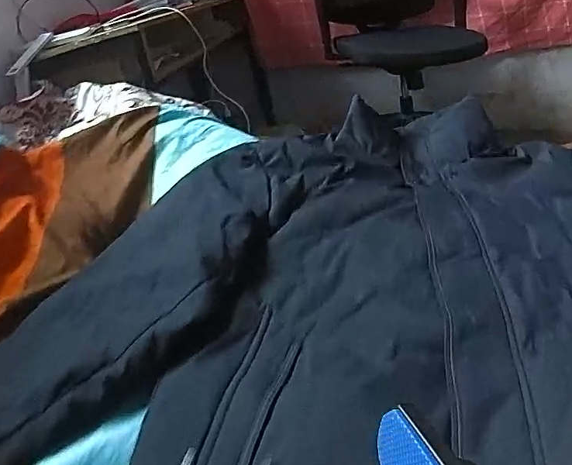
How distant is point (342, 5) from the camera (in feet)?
5.226

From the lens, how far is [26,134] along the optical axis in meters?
0.826

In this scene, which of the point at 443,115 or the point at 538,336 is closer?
the point at 538,336

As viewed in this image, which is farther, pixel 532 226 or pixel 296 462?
pixel 532 226

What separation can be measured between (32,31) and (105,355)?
1.100m

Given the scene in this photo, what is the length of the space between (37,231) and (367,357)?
18.23 inches

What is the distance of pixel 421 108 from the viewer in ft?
6.475

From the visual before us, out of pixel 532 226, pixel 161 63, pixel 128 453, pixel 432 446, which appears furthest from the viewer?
pixel 161 63

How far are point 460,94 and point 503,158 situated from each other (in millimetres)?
1493

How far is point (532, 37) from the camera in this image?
167.7 centimetres

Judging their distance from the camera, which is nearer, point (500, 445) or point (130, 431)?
point (500, 445)

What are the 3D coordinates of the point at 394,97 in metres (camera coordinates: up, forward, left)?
(0.574, 1.957, -0.481)

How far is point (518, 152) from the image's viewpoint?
593 millimetres

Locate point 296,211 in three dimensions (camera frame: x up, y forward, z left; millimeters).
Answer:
(24, 531, -12)

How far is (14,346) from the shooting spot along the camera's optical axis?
0.390 m

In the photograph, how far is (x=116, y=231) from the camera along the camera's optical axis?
60.9 centimetres

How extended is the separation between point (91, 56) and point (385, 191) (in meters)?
0.776

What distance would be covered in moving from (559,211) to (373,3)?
4.529 feet

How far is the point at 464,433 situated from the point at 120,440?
0.811 feet

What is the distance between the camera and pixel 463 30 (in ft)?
4.713

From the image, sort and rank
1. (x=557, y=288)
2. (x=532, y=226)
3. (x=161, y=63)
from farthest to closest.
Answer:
(x=161, y=63) → (x=532, y=226) → (x=557, y=288)

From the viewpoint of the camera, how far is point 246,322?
0.399 meters

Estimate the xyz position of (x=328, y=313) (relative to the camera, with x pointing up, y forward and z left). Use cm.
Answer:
(-6.7, 39.7, -3.7)
